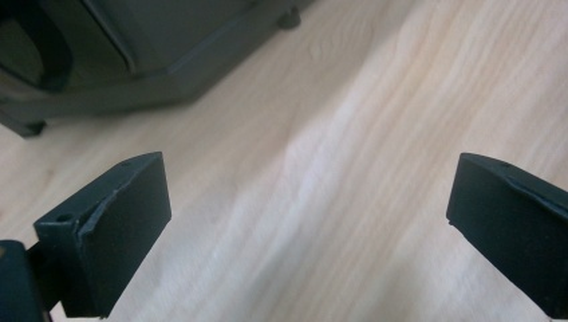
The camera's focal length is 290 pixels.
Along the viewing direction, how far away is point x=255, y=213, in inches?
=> 6.8 in
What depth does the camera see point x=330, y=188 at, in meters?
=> 0.172 m
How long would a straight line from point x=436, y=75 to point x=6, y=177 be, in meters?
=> 0.334 m
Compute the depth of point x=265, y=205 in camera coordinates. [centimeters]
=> 17.3 cm
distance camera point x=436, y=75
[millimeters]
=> 198 mm
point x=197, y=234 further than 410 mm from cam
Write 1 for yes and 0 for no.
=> 0
